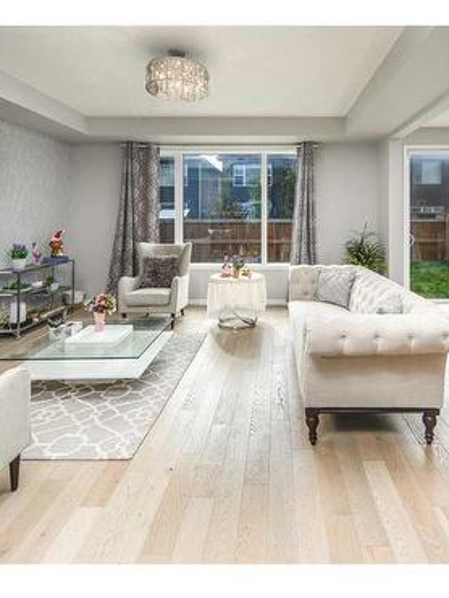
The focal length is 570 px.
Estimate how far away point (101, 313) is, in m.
4.51
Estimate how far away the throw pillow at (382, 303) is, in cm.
356.8
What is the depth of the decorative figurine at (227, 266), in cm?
655.1
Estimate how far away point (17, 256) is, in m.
5.99
